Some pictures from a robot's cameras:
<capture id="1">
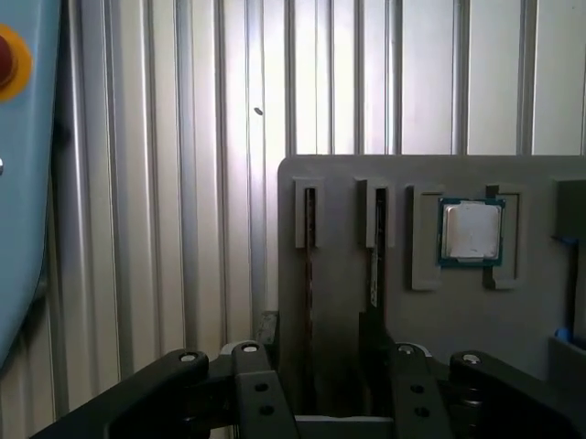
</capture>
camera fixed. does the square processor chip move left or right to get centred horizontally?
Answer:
left
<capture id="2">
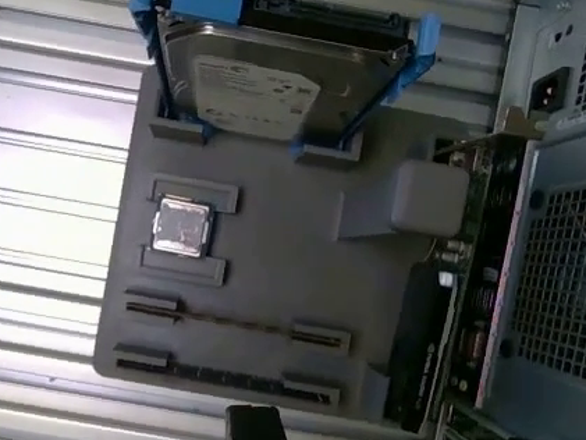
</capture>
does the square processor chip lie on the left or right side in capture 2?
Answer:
left
